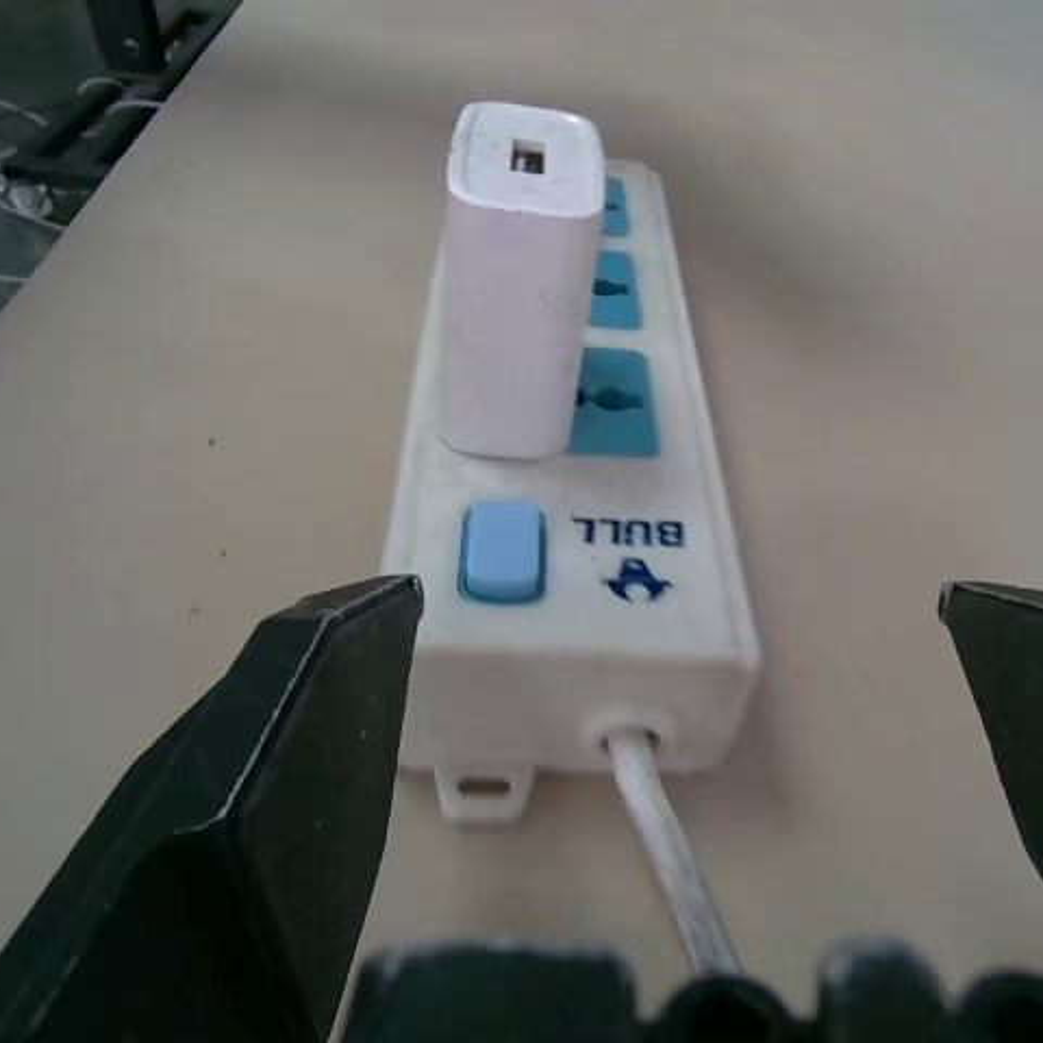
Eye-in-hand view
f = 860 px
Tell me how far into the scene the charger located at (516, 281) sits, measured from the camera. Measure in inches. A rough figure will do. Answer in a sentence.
The depth of the charger located at (516, 281) is 5 in.
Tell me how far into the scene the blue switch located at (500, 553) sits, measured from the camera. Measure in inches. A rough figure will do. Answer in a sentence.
The depth of the blue switch located at (500, 553) is 5 in.
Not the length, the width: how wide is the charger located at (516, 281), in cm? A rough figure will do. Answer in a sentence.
The width of the charger located at (516, 281) is 2 cm.
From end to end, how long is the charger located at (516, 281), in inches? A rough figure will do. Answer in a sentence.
The longest visible dimension of the charger located at (516, 281) is 2 in.
